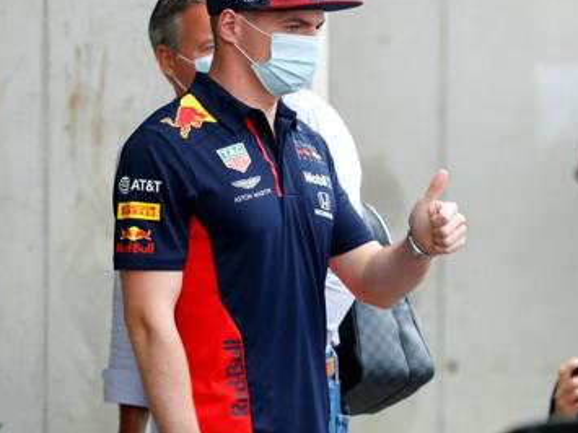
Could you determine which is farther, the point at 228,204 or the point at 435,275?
the point at 435,275

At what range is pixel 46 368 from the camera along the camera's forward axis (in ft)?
41.5

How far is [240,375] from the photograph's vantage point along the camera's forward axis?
834 cm

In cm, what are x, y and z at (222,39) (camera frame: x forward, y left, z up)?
(877, 13, 35)

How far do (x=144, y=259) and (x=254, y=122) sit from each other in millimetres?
490

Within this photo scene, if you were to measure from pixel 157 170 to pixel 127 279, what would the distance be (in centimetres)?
22

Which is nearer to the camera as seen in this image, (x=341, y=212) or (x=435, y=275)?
(x=341, y=212)

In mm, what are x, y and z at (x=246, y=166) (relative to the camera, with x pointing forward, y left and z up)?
(8398, 81, 95)

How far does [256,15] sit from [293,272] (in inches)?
23.2

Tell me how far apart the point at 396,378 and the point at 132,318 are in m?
1.24

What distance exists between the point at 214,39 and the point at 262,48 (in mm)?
315

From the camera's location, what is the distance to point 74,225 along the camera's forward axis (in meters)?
12.6

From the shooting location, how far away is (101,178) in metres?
12.5

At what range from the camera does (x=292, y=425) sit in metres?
8.38

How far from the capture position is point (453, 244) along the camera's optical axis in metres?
8.09

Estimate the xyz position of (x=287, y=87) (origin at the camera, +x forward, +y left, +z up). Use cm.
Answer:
(860, 0, 25)

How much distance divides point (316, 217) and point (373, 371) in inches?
39.2

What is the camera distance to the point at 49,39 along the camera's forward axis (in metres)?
12.5

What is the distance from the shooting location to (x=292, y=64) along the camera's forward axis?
8.60 metres

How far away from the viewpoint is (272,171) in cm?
845

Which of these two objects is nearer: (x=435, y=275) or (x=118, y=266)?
(x=118, y=266)
